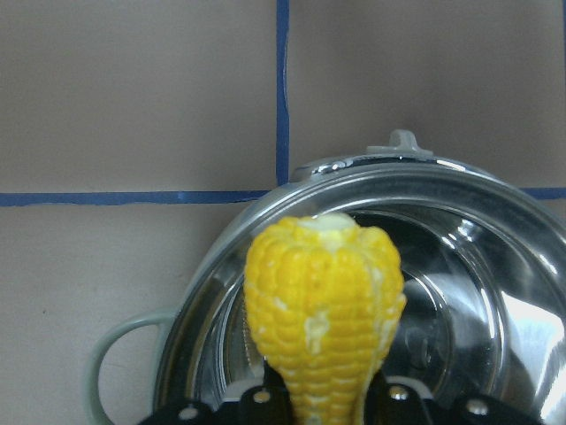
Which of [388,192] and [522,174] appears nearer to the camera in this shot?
[388,192]

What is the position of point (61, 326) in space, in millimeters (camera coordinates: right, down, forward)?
(-176, 90, 319)

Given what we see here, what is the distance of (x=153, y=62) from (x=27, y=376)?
10.46 inches

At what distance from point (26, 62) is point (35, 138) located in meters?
0.058

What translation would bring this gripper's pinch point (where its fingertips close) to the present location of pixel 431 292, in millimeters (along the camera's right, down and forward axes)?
(82, -6, 106)

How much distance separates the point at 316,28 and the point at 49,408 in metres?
0.366

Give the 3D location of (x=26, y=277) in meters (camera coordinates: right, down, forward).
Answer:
(-0.203, 0.051, 0.318)

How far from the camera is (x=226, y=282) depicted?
188 millimetres

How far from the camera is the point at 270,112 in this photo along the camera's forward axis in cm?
32.4

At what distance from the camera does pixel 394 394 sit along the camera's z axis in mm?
119

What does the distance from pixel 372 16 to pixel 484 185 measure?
0.192 meters

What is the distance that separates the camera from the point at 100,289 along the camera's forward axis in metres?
0.320

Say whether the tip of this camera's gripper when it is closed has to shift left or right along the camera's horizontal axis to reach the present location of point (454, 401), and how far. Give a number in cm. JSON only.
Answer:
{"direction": "right", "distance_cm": 4.1}

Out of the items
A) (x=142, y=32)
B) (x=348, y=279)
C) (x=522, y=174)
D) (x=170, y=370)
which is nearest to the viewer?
(x=348, y=279)

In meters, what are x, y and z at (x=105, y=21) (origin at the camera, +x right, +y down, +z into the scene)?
(-0.139, -0.146, 0.314)

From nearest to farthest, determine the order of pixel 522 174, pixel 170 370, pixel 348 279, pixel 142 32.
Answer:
pixel 348 279, pixel 170 370, pixel 142 32, pixel 522 174

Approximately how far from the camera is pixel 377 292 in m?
0.125

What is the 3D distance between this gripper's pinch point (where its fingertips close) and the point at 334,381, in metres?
0.035

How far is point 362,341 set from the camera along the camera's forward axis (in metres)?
0.125

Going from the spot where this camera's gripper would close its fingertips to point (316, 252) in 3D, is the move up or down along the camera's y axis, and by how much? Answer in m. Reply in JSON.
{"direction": "up", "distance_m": 0.046}

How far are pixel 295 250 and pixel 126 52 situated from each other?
10.41 inches

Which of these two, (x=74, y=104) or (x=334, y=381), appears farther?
(x=74, y=104)

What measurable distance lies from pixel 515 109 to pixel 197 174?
0.864 feet

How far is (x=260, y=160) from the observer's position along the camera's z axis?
0.324 meters

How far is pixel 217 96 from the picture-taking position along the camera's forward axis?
1.053 feet

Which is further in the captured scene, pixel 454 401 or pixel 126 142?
pixel 126 142

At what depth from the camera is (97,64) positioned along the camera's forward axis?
315 mm
